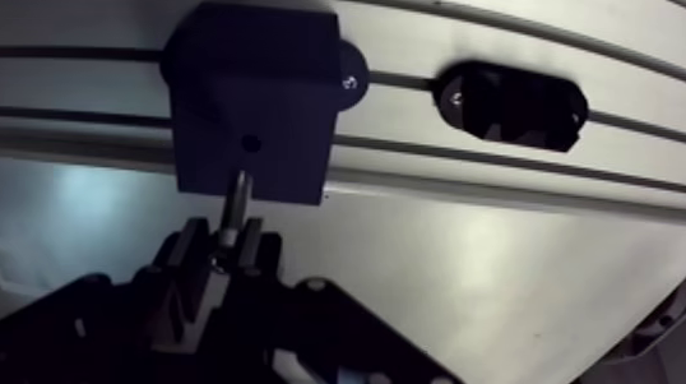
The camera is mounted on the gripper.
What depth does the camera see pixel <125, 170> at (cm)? 30.9 centimetres.
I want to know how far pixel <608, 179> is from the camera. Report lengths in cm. 34.4 centimetres.
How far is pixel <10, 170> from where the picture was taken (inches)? 11.9 inches.
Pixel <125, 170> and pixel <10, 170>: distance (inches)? 3.9 inches.
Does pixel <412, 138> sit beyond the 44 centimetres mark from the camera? No.
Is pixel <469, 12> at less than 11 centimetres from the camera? No.
